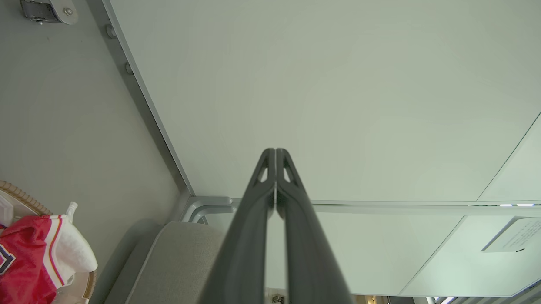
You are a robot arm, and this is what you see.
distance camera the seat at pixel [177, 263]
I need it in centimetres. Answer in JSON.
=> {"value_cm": 56.3}
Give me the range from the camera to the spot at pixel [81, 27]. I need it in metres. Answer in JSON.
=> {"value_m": 0.478}
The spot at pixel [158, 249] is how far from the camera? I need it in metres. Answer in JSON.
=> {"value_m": 0.596}
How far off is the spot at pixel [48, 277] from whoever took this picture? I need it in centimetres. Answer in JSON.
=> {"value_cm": 33.3}
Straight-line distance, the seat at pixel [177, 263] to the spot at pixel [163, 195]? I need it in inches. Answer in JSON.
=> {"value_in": 13.6}
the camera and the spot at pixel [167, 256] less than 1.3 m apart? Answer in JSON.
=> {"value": true}
